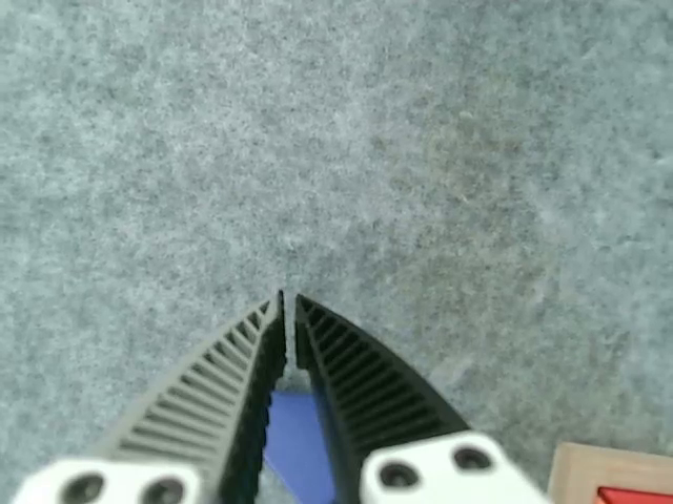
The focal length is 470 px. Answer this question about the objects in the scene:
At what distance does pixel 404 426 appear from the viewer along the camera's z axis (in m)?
0.08

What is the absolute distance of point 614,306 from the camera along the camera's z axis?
15.9cm

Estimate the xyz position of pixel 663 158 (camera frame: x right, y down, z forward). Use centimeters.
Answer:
(11.1, -3.2, 16.1)

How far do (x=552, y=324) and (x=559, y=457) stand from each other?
1.61 inches

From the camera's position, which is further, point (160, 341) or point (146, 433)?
point (160, 341)

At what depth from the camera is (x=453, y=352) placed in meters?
0.15

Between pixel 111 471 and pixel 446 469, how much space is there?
0.161 feet

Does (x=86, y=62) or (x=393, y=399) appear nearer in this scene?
(x=393, y=399)

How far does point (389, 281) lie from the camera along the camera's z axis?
151mm

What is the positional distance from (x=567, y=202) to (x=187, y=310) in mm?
127

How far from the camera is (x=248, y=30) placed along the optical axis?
147mm

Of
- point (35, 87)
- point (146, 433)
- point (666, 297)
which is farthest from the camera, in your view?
point (666, 297)

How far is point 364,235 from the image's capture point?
15.0 centimetres

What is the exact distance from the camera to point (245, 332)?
0.368 ft

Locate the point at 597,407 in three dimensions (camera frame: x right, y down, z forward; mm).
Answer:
(87, 51, 158)

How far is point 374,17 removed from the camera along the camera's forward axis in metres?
0.15

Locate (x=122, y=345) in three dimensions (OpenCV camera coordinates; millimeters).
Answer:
(-63, 28, 142)

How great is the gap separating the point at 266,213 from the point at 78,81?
0.07m

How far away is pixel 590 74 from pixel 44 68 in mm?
172

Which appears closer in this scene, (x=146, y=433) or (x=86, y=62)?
(x=146, y=433)

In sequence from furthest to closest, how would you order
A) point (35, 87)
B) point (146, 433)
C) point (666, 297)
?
point (666, 297) → point (35, 87) → point (146, 433)

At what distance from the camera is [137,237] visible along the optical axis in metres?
0.14

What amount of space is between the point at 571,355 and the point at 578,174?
6.0cm
